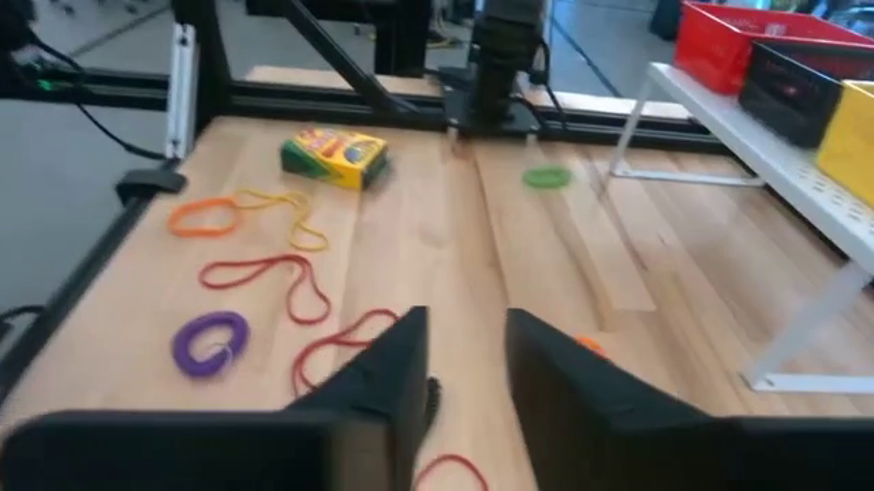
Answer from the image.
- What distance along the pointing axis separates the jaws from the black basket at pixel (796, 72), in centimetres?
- Roughly 27.1 cm ahead of the tips.
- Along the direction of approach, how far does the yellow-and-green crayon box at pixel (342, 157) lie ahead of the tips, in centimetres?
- Something like 38.1 cm.
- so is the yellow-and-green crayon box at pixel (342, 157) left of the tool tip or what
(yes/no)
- yes
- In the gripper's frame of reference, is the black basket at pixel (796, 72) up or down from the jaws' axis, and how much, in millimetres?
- For the arm to point straight at the black basket at pixel (796, 72), its up/down shift in the gripper's own frame is 65 mm up.
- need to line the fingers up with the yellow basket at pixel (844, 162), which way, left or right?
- Should be right.
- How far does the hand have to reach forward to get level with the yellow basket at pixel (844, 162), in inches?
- About 8.1 in, forward only.
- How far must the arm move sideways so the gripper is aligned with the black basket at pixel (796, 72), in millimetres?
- For the black basket at pixel (796, 72): 271 mm to the right.
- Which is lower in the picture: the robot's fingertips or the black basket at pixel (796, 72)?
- In the picture, the robot's fingertips appear lower than the black basket at pixel (796, 72).
